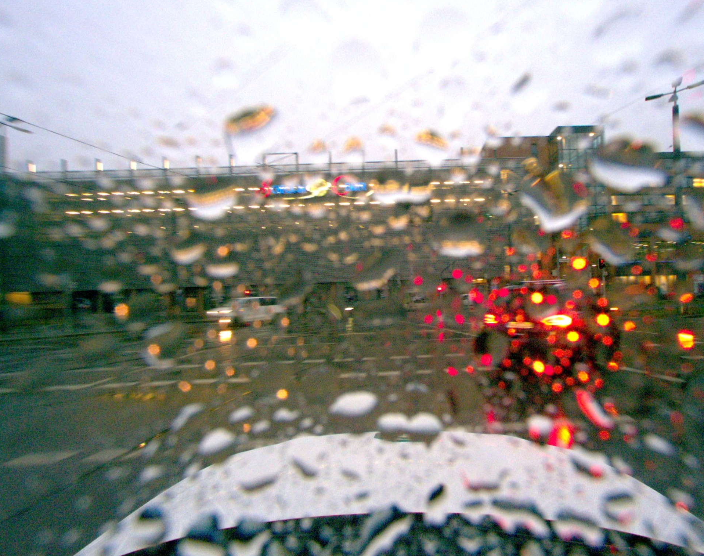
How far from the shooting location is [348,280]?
187 ft

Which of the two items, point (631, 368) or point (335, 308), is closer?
point (631, 368)

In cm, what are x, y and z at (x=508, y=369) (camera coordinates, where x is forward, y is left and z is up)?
(624, -292, -167)

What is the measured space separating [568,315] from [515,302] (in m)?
0.93

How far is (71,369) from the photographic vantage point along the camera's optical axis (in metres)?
8.93

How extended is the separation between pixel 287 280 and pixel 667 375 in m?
54.9

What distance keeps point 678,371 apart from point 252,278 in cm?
5724

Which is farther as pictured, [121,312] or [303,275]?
[121,312]

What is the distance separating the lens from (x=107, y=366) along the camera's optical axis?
9044mm

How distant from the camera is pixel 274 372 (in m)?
7.47

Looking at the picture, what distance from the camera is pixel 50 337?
18.6 metres

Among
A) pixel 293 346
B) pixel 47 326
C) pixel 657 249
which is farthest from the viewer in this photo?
pixel 657 249

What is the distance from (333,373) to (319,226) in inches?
2051

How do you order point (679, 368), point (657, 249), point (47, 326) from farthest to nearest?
point (657, 249) → point (47, 326) → point (679, 368)

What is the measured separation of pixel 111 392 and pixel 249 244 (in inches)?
2157

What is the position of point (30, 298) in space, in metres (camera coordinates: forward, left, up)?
(63.69, 50.29, -3.46)

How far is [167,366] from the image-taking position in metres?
8.65

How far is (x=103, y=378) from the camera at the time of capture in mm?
7469

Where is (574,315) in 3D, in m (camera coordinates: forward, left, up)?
(5.83, -3.95, -0.64)

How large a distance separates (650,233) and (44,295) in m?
102

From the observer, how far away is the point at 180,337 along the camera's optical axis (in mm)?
41885

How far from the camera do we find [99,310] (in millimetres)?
62308

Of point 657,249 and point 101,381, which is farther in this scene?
point 657,249
